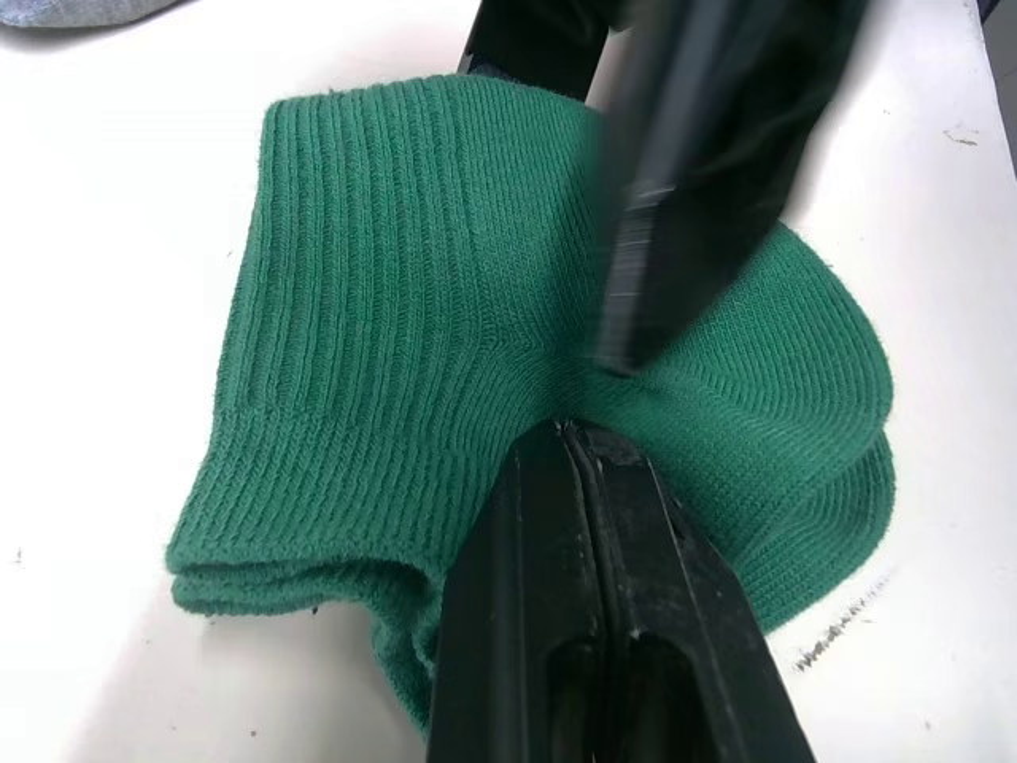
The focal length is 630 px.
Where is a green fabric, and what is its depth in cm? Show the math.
Position in the image: (382, 302)
Endpoints: (222, 348), (892, 500)
Size in the image = sqrt((892 - 222)^2 + (500 - 348)^2) = 687 px
Physical size: about 9.6 cm
Distance = focal length * physical size / size in the image = 630 * 9.6 / 687 = 8.8 cm
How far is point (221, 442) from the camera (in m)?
0.079
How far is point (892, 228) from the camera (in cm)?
12.6
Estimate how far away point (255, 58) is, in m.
0.160
